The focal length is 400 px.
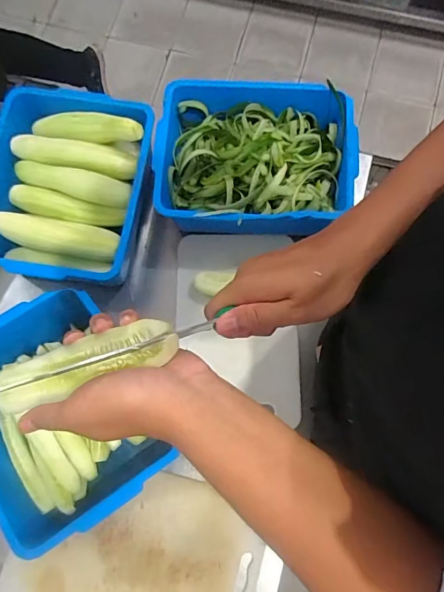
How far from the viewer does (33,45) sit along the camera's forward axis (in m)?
1.449

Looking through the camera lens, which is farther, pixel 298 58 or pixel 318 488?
pixel 298 58

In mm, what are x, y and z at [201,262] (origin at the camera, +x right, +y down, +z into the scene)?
(-35, -56, 715)

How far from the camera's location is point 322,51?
6.399ft

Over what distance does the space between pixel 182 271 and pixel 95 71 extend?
135.4 cm

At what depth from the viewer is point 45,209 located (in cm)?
67.1

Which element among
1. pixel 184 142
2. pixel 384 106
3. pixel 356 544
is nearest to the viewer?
pixel 356 544

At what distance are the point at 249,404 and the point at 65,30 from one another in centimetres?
223.8

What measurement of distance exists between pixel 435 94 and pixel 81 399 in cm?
208.5

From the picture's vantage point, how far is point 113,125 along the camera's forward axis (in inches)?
25.77

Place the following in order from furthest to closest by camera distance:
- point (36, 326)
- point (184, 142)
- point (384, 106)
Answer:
point (384, 106)
point (184, 142)
point (36, 326)

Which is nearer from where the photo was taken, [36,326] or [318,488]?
[318,488]

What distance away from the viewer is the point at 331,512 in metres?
0.267

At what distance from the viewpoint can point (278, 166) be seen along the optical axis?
26.50 inches

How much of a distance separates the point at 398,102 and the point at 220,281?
5.438 feet

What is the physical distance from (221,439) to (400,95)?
6.646 ft

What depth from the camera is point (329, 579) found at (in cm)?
25.9

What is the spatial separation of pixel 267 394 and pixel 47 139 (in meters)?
0.523

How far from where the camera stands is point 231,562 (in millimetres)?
536

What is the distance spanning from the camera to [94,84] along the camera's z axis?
68.79 inches

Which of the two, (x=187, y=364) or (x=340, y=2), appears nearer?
(x=187, y=364)

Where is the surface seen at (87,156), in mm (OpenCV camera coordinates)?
(-208, -214, 667)

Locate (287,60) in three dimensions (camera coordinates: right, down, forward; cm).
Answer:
(30.7, -108.0, 198.1)
